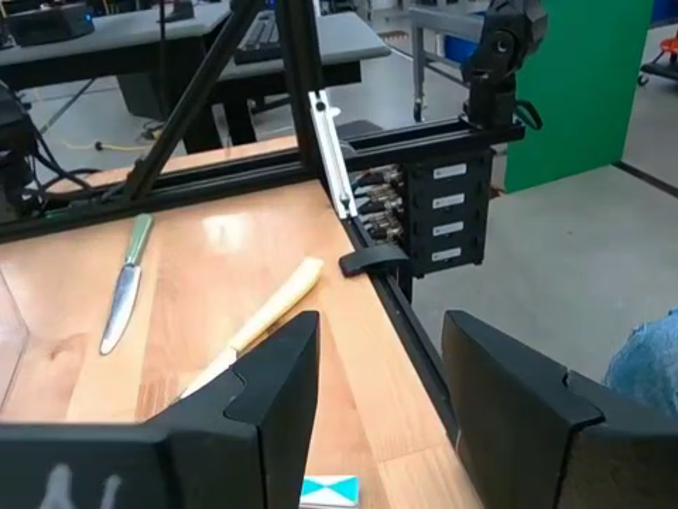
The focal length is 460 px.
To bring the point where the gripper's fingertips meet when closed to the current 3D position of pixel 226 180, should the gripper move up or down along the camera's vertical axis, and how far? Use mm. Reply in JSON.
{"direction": "up", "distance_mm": 111}

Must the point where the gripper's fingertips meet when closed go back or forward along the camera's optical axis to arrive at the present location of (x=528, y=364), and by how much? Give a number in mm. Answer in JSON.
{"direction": "back", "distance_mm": 33}

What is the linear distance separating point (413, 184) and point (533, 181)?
1.729 meters

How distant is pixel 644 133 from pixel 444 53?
1.220 meters

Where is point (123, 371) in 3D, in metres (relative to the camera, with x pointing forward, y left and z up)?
(0.333, 0.158, -0.085)

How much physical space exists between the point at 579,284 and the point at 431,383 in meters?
1.423

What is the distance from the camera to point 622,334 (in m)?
1.297

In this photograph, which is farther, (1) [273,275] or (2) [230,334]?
(1) [273,275]

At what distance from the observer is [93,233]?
20.82 inches

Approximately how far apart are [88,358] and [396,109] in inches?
111.48

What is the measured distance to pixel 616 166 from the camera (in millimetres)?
2227

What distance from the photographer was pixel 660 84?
320.7 centimetres

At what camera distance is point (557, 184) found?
213.6cm

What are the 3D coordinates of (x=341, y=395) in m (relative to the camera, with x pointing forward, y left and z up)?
(0.292, -0.001, -0.090)

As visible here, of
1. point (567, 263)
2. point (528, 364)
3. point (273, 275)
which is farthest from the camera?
point (567, 263)

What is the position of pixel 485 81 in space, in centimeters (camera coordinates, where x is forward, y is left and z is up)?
(56.5, -18.1, 21.4)

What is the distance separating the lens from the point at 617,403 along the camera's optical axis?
0.063m

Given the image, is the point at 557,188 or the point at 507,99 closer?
the point at 507,99

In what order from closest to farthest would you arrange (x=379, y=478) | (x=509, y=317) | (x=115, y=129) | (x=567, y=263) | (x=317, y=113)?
1. (x=379, y=478)
2. (x=317, y=113)
3. (x=509, y=317)
4. (x=567, y=263)
5. (x=115, y=129)

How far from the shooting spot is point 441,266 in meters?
0.669

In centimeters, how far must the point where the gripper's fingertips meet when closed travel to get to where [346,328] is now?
23.8

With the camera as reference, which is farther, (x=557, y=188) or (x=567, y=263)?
(x=557, y=188)

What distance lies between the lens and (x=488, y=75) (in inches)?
22.01

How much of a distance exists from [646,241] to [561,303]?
534 millimetres

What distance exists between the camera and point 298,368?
7.9cm

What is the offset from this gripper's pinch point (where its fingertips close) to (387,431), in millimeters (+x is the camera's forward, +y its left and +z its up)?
(155, -18, -83)

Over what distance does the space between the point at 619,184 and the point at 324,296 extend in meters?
2.150
